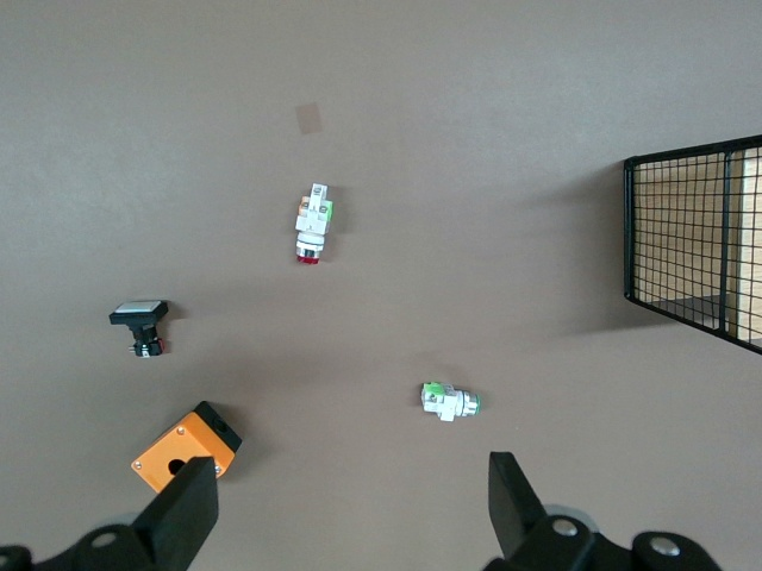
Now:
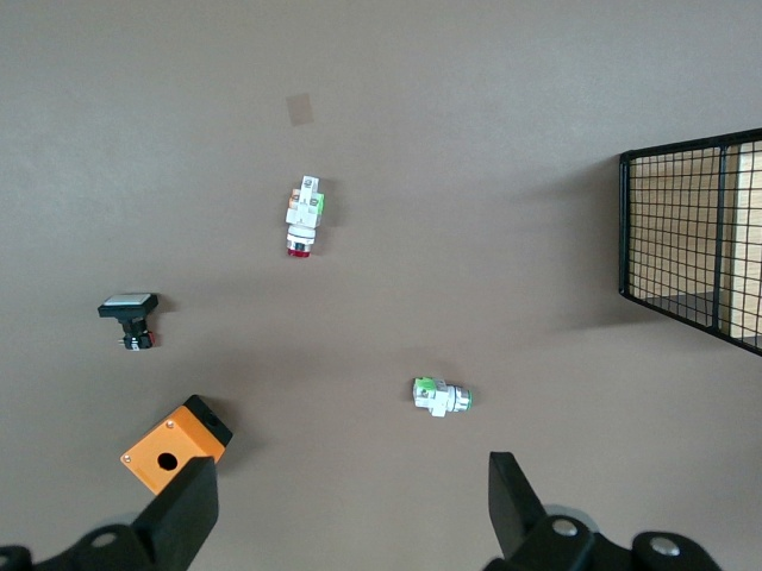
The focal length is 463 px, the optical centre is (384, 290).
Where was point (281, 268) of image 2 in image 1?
[291, 274]
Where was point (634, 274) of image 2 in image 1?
[639, 278]
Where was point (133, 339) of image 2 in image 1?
[144, 346]
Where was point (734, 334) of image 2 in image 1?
[741, 337]
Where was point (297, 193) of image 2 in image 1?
[306, 200]
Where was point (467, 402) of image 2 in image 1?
[475, 407]
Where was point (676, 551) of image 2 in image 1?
on the gripper
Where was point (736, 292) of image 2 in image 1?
[742, 294]
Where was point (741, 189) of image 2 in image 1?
[746, 194]
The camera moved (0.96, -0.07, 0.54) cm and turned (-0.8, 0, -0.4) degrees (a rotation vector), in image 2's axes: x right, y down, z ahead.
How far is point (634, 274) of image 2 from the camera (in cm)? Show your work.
Match in image 1: (639, 278)
Lens distortion: small
Without the rotation = (639, 278) rotated by (0.8, 0, 0.4) degrees = (639, 273)
Shift in x = 639 - 634 = 5 px, too small to triangulate
Depth: about 49.8 cm
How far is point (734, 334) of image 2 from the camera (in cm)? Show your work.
Match in image 1: (741, 337)
Lens distortion: small
Without the rotation = (741, 337) rotated by (0.8, 0, 0.4) degrees = (740, 333)
Shift in x = 740 - 734 = 6 px, too small to triangulate
Depth: about 35.9 cm
